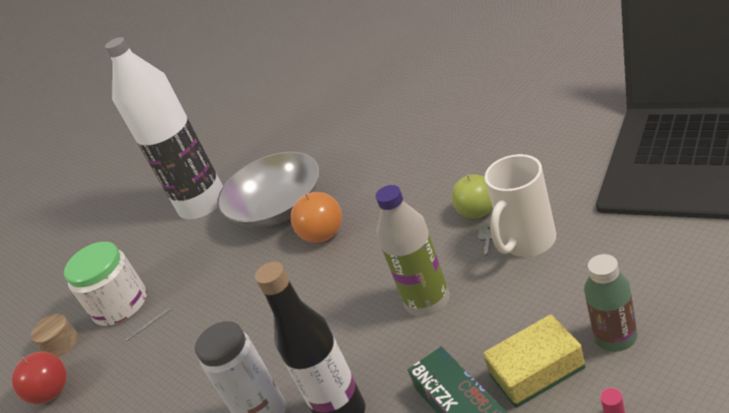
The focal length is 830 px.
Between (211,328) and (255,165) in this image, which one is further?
(255,165)

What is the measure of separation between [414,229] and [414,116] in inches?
18.61

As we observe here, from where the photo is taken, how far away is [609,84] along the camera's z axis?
1.309 meters

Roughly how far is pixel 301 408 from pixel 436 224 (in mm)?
333

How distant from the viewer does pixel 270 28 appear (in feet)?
6.140

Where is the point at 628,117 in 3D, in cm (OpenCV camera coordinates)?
(38.5, -13.0, 121.0)

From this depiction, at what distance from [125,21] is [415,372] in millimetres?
1581

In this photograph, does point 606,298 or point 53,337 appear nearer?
point 606,298

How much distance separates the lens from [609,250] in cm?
103.6

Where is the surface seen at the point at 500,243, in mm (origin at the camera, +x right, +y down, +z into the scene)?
(168, 45, 1027)

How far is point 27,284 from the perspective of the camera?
1.376 m

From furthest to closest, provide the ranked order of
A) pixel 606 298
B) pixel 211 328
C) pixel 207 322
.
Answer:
1. pixel 207 322
2. pixel 211 328
3. pixel 606 298

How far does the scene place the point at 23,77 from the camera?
210.3 cm

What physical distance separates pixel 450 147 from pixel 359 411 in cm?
50.7

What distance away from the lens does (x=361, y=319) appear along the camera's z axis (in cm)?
107.6

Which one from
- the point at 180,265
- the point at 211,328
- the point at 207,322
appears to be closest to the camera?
the point at 211,328

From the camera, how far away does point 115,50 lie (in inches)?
47.83

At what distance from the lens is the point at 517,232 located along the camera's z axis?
41.30 inches

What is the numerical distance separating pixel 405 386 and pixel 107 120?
3.487ft

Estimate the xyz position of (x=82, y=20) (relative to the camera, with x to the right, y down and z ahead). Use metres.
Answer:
(-0.780, -0.516, 2.303)

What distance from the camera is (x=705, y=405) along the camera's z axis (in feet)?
2.739

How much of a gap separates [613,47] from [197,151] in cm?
70.7
